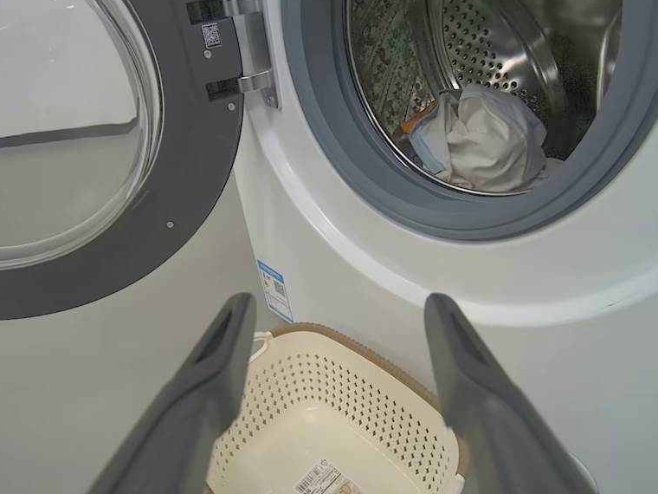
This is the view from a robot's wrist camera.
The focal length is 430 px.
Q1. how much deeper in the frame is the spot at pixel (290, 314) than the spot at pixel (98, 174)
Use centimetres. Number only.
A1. 26.5

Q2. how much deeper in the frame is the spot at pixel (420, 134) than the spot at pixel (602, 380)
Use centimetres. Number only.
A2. 17.1

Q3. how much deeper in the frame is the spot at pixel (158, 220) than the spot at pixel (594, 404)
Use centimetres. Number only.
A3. 13.0

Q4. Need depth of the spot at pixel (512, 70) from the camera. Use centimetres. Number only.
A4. 55.0

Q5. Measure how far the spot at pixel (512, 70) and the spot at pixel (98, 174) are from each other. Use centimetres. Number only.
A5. 51.4

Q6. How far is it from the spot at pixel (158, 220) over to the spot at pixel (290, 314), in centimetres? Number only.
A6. 28.0

